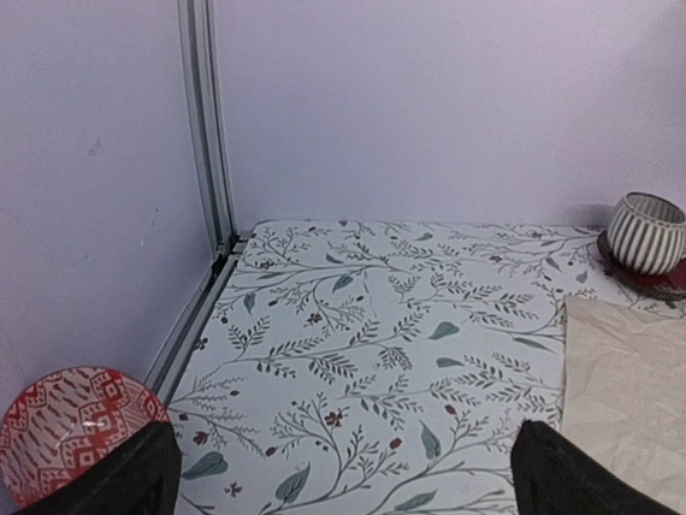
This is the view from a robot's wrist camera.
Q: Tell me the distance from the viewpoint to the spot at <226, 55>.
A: 16.8 inches.
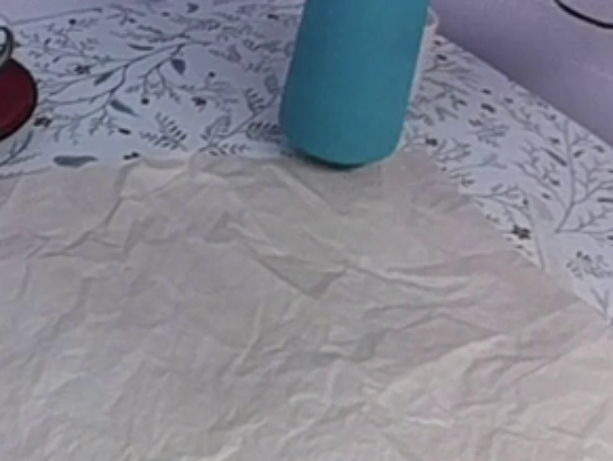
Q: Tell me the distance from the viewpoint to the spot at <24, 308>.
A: 14.9 inches.
